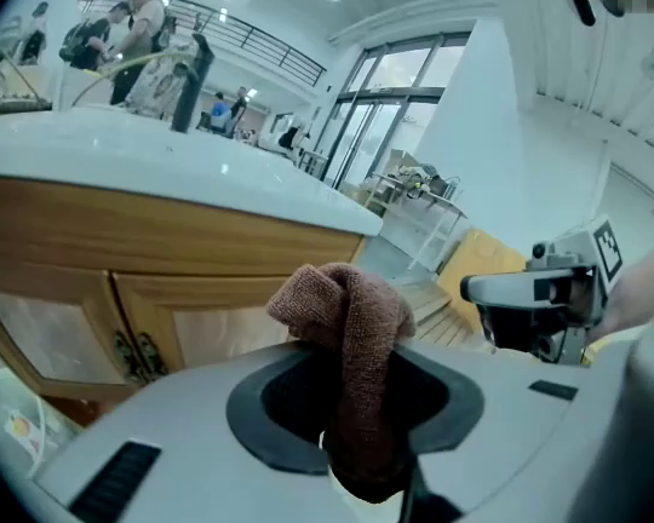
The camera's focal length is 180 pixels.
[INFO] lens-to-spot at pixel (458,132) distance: 1.7 m
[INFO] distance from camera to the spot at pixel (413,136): 2.5 m
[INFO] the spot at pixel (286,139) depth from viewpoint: 4.2 m
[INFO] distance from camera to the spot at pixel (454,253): 1.8 m
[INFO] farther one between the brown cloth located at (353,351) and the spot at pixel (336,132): the spot at pixel (336,132)
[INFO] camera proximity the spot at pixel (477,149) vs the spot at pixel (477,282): the spot at pixel (477,282)
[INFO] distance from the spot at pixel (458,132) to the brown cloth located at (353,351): 2.9 m
